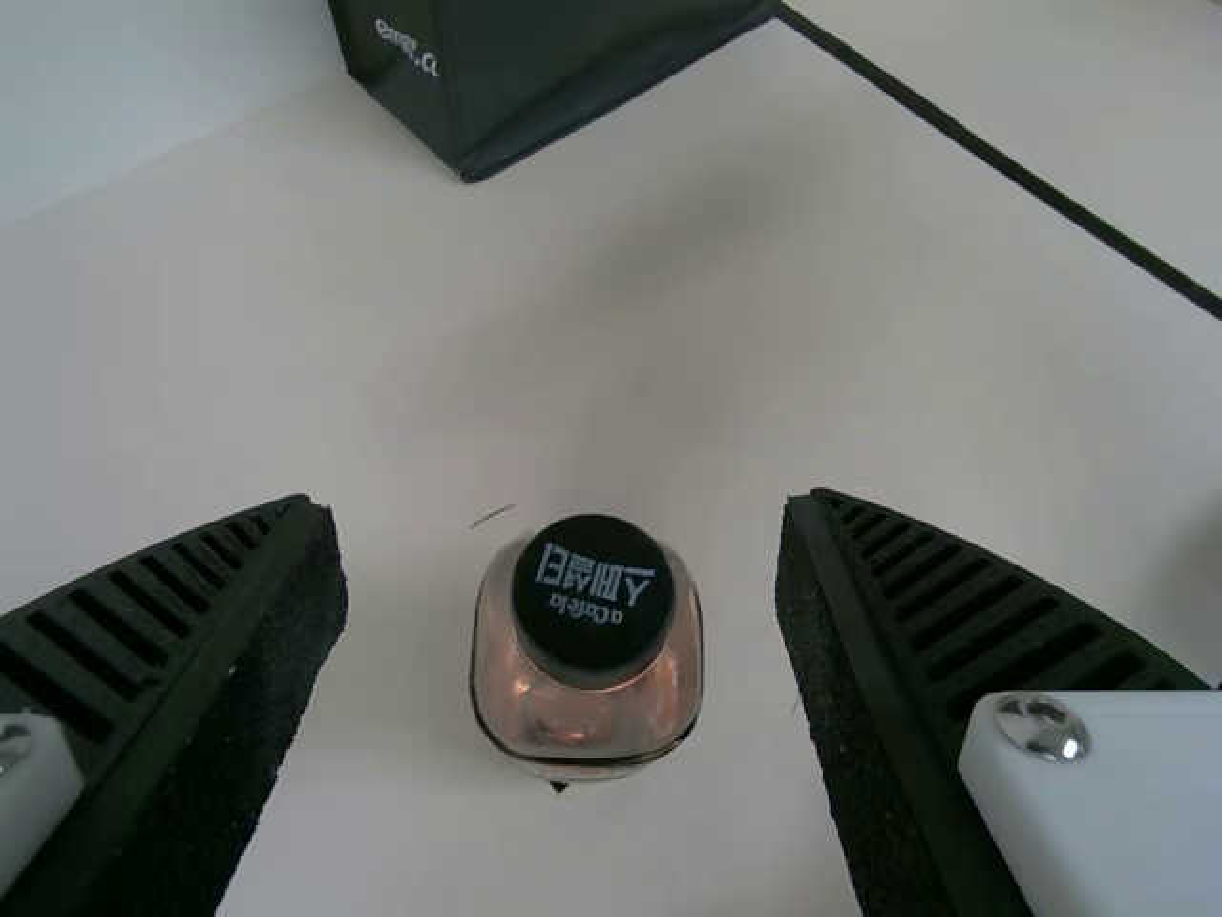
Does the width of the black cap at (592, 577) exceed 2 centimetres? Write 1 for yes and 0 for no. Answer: 1
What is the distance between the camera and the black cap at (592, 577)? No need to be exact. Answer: 17 centimetres
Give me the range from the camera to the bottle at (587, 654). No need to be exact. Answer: 17 centimetres
